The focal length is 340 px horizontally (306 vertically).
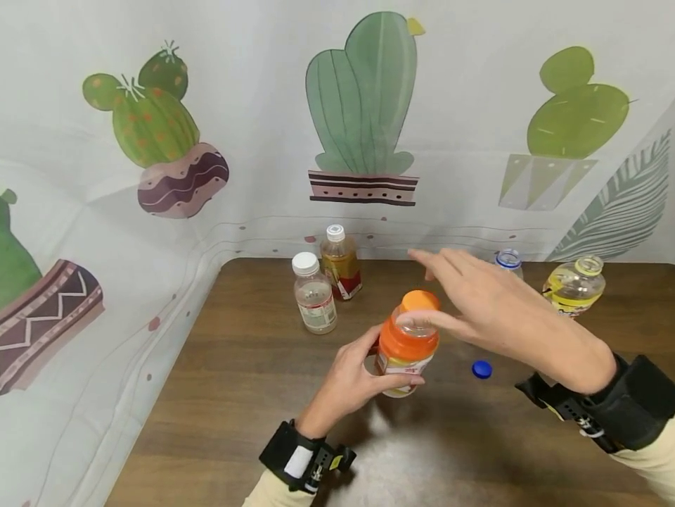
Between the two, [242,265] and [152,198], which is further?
[242,265]

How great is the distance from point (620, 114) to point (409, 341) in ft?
1.424

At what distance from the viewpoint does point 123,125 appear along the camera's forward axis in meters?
0.462

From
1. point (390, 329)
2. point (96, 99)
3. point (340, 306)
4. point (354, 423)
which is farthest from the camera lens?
point (340, 306)

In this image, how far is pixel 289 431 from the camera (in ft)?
1.244

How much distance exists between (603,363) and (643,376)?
25 mm

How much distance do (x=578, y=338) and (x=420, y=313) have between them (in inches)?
4.91

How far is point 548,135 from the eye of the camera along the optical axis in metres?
0.474

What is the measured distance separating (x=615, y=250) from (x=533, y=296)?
551mm

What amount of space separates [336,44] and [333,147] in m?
0.154

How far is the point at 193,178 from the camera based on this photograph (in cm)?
56.8

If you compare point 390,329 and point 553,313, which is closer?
point 553,313

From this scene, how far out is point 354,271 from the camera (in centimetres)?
64.0

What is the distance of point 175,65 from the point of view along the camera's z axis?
447 millimetres

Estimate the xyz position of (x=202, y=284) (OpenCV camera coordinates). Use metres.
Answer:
(-0.277, 0.070, 0.704)

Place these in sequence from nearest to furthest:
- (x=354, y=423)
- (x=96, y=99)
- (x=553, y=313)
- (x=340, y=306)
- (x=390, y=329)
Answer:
1. (x=553, y=313)
2. (x=390, y=329)
3. (x=96, y=99)
4. (x=354, y=423)
5. (x=340, y=306)

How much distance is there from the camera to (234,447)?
1.646ft

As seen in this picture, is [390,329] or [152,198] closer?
[390,329]

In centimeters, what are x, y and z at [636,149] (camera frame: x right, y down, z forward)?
(43.7, -16.9, 47.7)

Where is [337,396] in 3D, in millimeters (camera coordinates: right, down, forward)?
(0, 185, 394)

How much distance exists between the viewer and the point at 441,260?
318mm

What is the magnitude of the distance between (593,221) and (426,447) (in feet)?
1.717

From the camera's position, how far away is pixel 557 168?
51.3 centimetres
